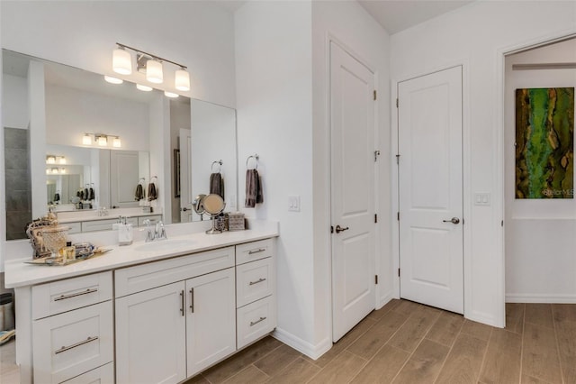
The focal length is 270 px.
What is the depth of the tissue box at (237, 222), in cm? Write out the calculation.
Opposite edges: (236, 212), (236, 230)
True size ≈ 16.0 cm
Size in pixels = 230 - 212 = 18 px
Depth = focal length · true size / size in pixels = 270 · 16.0 / 18 = 240.0 cm
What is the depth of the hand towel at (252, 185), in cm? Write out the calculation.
Opposite edges: (254, 168), (254, 207)
True size ≈ 32.4 cm
Size in pixels = 207 - 168 = 39 px
Depth = focal length · true size / size in pixels = 270 · 32.4 / 39 = 224.3 cm
